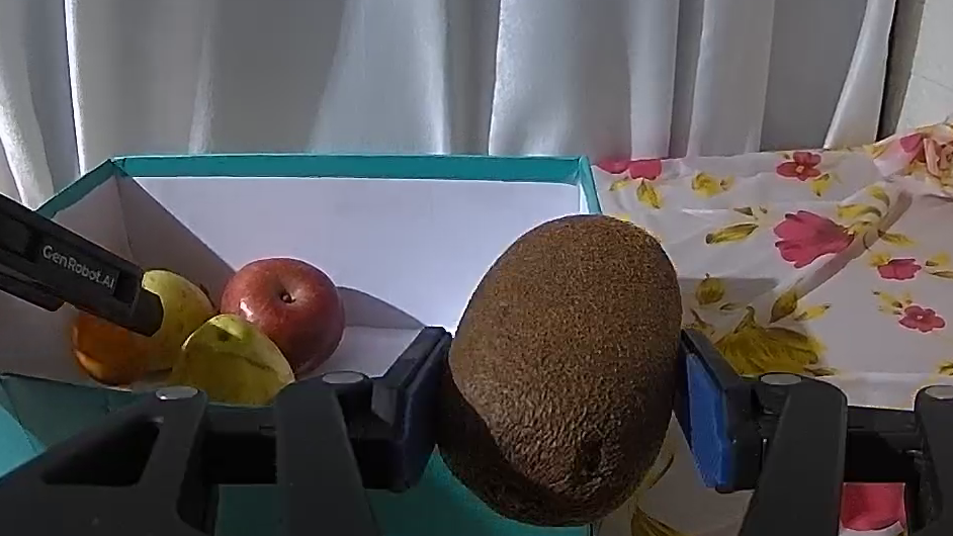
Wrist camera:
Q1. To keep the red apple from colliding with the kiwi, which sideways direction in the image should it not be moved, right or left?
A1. Right

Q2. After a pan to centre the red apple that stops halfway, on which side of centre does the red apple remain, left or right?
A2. Left

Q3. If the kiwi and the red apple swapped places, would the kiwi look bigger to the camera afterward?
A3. No

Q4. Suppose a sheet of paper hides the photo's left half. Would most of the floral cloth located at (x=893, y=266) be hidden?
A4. No

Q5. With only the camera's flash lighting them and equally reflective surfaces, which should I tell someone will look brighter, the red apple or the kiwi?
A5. The kiwi

